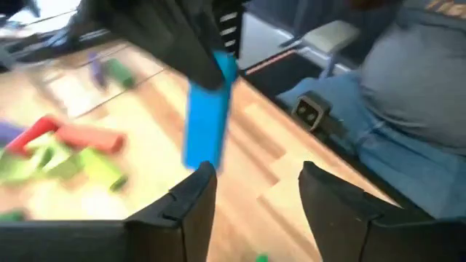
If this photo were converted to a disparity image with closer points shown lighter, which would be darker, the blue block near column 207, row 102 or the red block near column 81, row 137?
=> The red block.
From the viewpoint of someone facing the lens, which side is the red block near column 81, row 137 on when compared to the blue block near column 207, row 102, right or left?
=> Right.
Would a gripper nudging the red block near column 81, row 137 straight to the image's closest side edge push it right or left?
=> Left.
